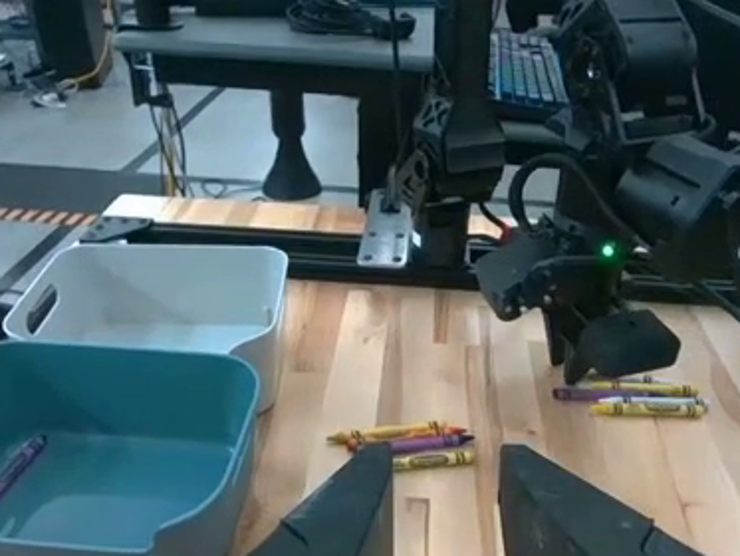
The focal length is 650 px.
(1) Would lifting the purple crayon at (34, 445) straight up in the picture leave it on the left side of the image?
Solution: yes
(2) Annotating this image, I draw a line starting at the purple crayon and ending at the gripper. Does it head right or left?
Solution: right
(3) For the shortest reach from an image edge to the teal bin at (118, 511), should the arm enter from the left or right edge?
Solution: left
